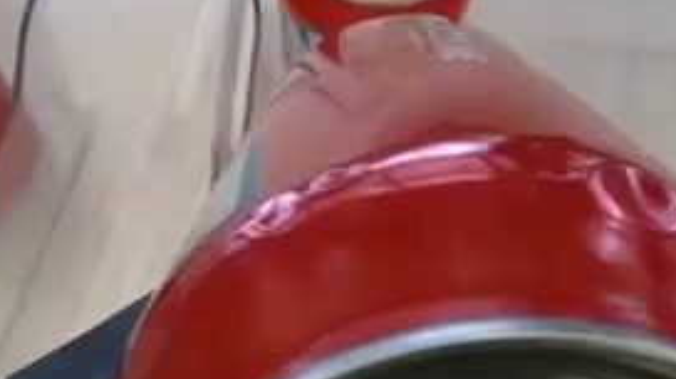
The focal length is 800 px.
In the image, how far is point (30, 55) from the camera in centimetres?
38.8

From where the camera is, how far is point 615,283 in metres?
0.060

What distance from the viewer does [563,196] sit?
0.067 metres

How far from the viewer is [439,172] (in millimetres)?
69

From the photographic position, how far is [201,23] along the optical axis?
0.399 metres

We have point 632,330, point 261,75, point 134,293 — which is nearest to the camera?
point 632,330

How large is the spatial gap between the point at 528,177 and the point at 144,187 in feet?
1.023

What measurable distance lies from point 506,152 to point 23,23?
375 millimetres

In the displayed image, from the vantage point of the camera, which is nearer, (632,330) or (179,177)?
(632,330)

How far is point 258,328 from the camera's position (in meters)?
0.063

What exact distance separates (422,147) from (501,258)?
0.051 feet

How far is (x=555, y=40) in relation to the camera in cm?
40.2

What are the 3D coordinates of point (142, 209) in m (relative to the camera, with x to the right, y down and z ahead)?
(-0.087, 0.009, 0.358)

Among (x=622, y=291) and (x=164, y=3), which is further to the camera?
(x=164, y=3)

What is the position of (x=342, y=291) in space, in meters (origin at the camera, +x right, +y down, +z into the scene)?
(0.000, 0.008, 0.062)

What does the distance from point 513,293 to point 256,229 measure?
0.024m

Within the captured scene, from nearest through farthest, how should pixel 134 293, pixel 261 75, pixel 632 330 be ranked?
pixel 632 330 → pixel 134 293 → pixel 261 75

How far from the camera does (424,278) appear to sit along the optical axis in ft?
0.201

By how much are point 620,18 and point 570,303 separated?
15.15 inches

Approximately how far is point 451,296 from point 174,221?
30.7cm

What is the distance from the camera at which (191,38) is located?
39.5 cm

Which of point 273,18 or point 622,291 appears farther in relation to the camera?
point 273,18

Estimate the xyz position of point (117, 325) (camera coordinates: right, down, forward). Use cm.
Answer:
(-2.5, 1.6, 9.2)
